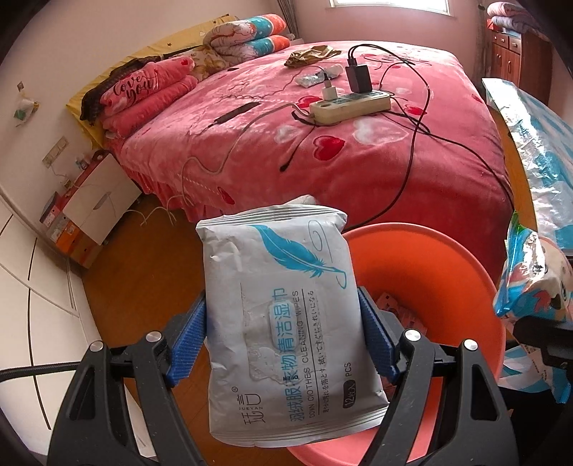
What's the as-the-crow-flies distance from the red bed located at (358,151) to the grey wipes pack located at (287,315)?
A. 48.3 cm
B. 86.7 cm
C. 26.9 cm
C
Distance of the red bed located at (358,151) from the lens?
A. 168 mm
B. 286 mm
B
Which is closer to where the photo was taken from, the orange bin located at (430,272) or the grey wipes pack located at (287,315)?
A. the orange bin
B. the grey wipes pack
B
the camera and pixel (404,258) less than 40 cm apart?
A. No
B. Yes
B
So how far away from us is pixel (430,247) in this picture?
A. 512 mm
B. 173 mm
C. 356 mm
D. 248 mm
B
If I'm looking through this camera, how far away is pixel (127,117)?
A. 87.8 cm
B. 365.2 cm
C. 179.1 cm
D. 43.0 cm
A
